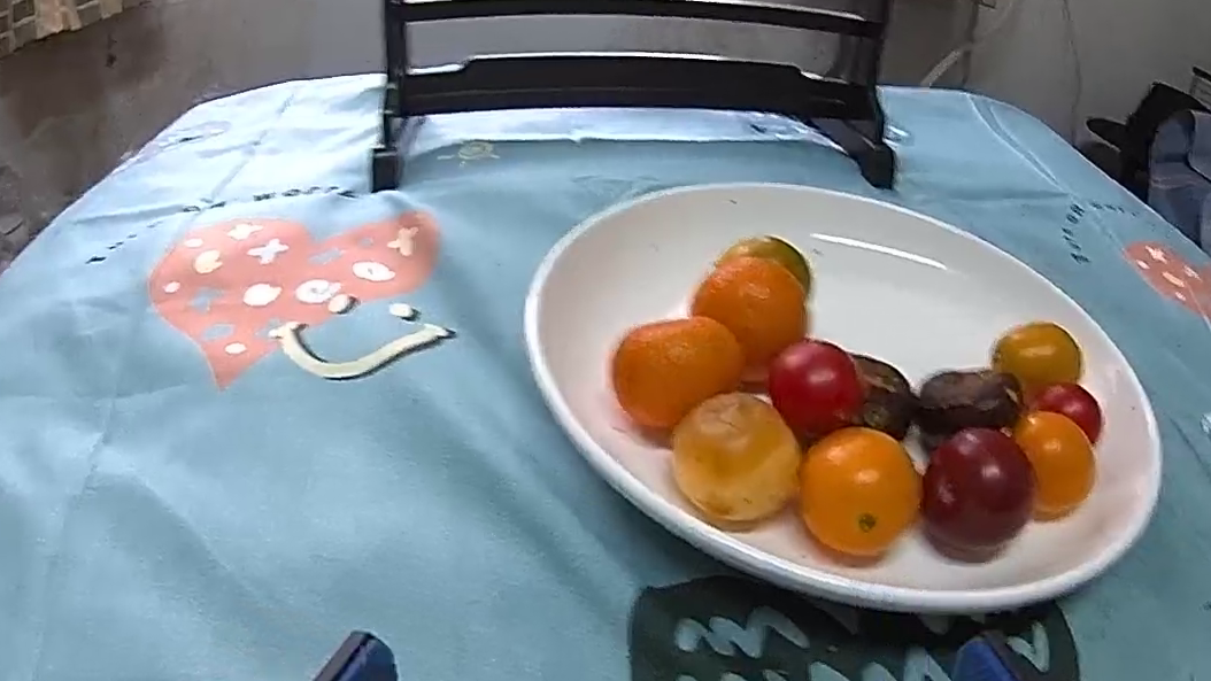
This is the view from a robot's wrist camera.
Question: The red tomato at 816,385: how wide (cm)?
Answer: About 2.8 cm.

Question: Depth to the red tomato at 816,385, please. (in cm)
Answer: Looks like 20.9 cm.

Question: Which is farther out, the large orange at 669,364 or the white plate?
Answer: The white plate, I'd say.

